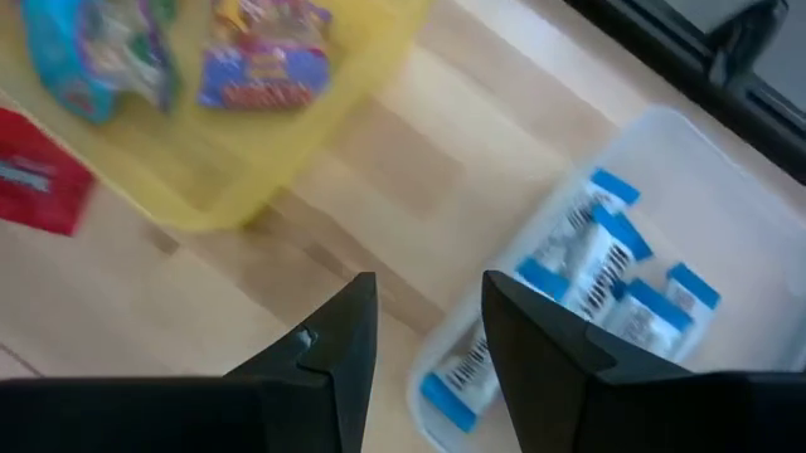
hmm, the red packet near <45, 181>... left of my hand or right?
left

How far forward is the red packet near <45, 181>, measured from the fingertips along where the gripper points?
about 0.104 meters

